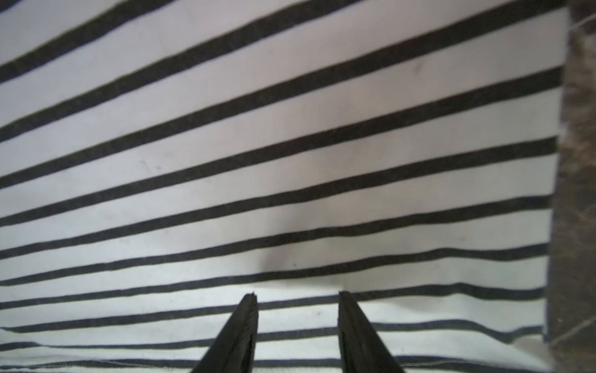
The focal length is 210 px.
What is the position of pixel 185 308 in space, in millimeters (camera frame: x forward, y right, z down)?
(123, -66, 68)

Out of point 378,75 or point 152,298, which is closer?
point 378,75

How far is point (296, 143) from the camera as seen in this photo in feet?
0.26

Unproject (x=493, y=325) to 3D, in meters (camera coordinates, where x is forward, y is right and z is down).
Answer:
(0.097, 0.091, 0.061)

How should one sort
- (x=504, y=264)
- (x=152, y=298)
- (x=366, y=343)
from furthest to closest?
(x=152, y=298)
(x=504, y=264)
(x=366, y=343)

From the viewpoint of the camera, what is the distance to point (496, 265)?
0.282 ft

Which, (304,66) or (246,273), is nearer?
(304,66)

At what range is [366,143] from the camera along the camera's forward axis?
76mm

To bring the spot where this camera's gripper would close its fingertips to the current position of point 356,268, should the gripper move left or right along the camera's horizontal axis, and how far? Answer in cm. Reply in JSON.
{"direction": "right", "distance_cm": 2.7}

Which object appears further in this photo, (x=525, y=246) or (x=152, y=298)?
(x=152, y=298)

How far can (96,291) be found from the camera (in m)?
0.13

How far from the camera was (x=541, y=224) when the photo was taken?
0.255 feet

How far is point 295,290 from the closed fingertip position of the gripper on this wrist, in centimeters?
1.1

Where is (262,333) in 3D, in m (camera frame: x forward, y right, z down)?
(0.121, -0.020, 0.081)

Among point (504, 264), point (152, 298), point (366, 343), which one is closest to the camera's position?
point (366, 343)

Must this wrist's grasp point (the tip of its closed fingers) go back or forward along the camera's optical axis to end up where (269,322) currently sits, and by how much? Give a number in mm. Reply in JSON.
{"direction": "forward", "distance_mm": 22}

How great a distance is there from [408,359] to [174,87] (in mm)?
165

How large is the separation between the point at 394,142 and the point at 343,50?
3.4cm

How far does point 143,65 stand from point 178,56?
0.049ft

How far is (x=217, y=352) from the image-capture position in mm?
63

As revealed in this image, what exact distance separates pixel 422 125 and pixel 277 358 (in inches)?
5.58

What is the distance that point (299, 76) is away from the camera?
0.235 feet

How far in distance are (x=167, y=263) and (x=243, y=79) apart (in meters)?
0.10

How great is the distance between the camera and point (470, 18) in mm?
60

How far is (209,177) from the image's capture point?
0.296 feet

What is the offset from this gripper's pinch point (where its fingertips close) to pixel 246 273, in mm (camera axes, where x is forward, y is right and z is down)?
(12, -27, -8)

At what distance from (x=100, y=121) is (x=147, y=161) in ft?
0.08
